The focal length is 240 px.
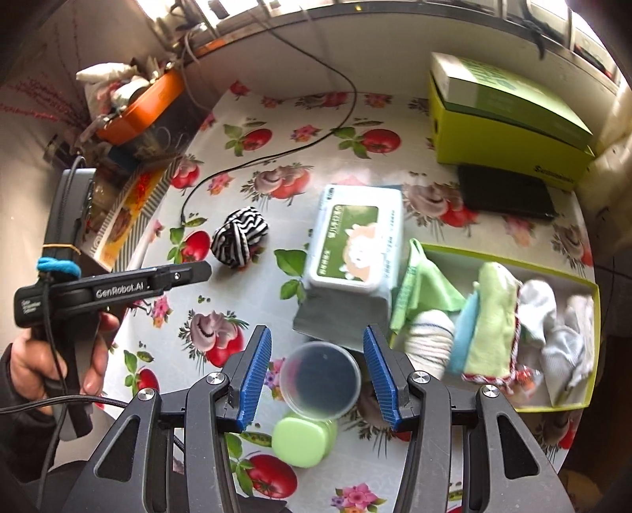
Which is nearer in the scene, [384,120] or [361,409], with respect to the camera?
[361,409]

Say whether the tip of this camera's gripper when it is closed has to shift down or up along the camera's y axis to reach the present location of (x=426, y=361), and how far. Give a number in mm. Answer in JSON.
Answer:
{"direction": "down", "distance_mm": 44}

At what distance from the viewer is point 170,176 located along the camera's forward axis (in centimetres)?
47.6

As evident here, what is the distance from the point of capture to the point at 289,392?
0.635 ft

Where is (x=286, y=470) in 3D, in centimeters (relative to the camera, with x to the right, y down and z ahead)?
(-3.3, 23.6, 20.9)

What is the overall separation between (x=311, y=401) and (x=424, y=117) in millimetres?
472

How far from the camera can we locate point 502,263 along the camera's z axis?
208 millimetres

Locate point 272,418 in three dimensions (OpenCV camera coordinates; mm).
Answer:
(-50, 174, 239)

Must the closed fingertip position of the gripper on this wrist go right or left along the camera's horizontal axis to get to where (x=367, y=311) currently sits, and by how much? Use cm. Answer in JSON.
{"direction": "right", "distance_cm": 4.5}

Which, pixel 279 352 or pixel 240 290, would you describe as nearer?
pixel 279 352

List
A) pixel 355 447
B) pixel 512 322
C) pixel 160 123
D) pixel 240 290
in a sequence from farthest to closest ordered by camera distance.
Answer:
pixel 160 123 > pixel 240 290 > pixel 355 447 > pixel 512 322

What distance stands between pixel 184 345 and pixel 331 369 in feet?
0.779

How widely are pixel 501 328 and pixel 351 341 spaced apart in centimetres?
14.1

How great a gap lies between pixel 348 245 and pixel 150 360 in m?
0.365

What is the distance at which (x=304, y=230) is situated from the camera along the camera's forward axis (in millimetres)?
320

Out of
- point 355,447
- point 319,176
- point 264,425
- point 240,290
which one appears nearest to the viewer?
point 355,447

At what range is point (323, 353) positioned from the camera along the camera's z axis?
0.650 feet

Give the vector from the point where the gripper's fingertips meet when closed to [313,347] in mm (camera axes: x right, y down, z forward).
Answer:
(-3, 32, 73)

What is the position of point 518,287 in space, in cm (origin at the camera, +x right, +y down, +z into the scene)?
(20.7, 2.0, 18.4)

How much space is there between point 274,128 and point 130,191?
0.486 m

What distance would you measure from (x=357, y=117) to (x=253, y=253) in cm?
31.8

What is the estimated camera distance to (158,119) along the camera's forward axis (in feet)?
1.415

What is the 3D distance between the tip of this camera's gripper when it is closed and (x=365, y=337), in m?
0.027

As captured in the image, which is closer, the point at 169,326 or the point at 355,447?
the point at 355,447

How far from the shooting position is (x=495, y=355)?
0.149 metres

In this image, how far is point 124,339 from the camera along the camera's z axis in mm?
346

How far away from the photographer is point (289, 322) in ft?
0.915
